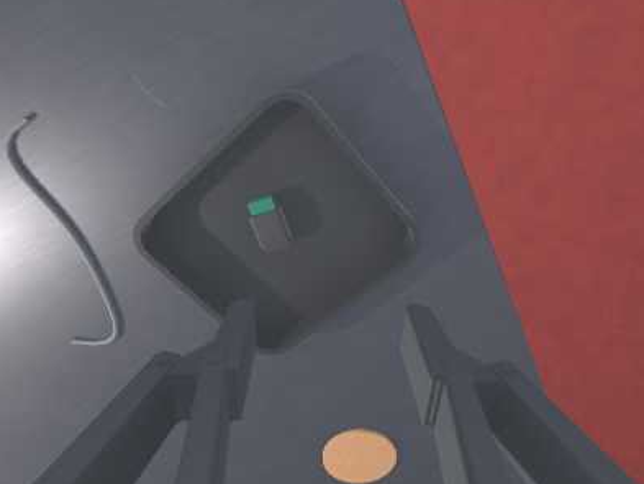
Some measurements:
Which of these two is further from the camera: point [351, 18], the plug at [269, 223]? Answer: The plug at [269, 223] lies farther out.
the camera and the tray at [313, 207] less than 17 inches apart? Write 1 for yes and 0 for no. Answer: 1
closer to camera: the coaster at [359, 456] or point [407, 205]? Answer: Point [407, 205] is nearer the lens.
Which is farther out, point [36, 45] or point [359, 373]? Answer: Looks like point [359, 373].
